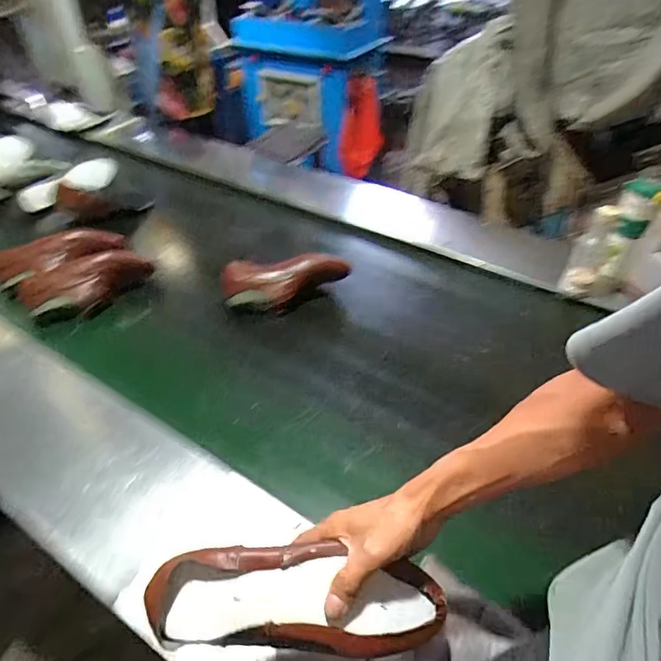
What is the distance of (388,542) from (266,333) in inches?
27.91

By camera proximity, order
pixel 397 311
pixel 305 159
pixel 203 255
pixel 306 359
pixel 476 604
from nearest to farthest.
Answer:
1. pixel 476 604
2. pixel 306 359
3. pixel 397 311
4. pixel 203 255
5. pixel 305 159

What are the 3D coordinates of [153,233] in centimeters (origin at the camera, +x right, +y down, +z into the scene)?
(-55.1, -30.1, 149.0)

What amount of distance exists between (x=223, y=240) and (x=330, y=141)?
1562 mm

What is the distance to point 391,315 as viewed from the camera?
3.656ft

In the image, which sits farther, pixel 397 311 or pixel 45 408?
pixel 397 311

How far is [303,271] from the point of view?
41.66 inches

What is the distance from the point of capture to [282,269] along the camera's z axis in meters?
1.045

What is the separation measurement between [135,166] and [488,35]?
1.236 m

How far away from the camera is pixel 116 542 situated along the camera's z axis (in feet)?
2.129

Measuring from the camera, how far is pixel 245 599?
16.62 inches

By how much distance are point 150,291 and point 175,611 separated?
2.832ft

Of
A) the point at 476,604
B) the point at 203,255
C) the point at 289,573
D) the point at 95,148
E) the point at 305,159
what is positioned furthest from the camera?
the point at 305,159

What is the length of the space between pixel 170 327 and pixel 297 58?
1697 mm

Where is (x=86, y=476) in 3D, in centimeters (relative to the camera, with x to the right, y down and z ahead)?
(-38.3, 22.9, 74.7)

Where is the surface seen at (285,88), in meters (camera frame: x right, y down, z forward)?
(-0.219, -1.182, 2.325)

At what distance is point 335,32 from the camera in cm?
226.5

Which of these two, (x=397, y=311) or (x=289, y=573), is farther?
(x=397, y=311)

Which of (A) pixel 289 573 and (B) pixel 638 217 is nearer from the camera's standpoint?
(A) pixel 289 573

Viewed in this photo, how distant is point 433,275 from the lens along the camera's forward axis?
46.94 inches

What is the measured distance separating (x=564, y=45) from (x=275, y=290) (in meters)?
1.007

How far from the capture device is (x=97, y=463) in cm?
76.5

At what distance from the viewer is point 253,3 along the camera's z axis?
2.187m
